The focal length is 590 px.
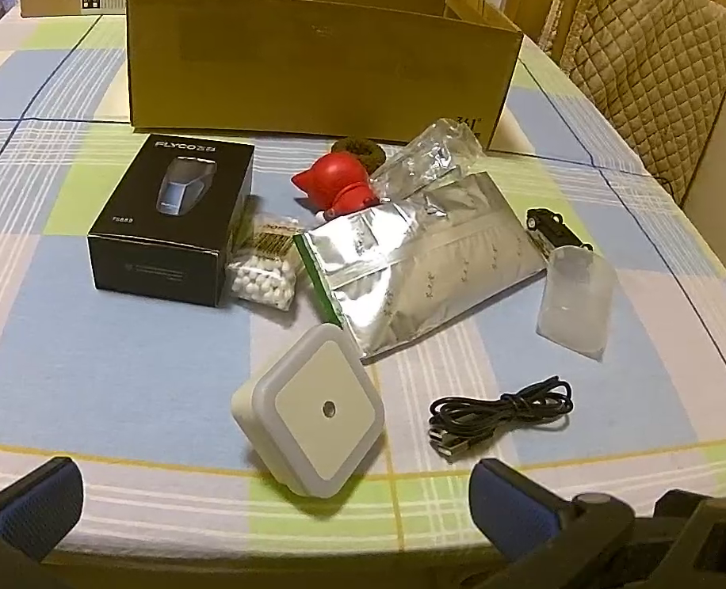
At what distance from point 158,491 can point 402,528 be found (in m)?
0.12

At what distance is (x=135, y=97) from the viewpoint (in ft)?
1.50

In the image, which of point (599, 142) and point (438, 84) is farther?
point (599, 142)

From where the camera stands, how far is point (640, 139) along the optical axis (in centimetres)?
103.2

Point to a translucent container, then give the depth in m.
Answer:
(574,301), 0.418 m

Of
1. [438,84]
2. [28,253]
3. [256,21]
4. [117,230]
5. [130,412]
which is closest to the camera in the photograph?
[130,412]

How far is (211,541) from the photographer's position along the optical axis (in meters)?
0.25

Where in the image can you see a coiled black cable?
(498, 419)

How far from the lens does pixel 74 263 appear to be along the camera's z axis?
0.35m

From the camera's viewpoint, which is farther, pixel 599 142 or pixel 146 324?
pixel 599 142

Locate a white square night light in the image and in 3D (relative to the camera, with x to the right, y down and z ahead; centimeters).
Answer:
(310, 423), at (-2.3, 5.7, 25.5)

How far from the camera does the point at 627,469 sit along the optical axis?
32.4 cm

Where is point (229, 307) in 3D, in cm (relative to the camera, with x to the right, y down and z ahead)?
(-8.0, 0.8, 35.0)

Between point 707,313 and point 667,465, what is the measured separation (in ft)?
0.61

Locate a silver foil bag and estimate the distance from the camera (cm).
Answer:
(419, 260), 35.4 cm

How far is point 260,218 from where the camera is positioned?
0.40 meters

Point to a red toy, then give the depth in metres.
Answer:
(340, 183), 0.414 metres

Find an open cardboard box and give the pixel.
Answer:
(316, 63)

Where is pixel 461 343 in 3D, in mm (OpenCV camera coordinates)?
(62, 30, 368)

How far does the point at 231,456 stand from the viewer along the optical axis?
0.916 ft

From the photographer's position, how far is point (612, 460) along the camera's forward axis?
326 millimetres

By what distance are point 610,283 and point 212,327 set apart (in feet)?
1.02

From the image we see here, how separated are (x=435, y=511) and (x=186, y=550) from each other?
0.402ft
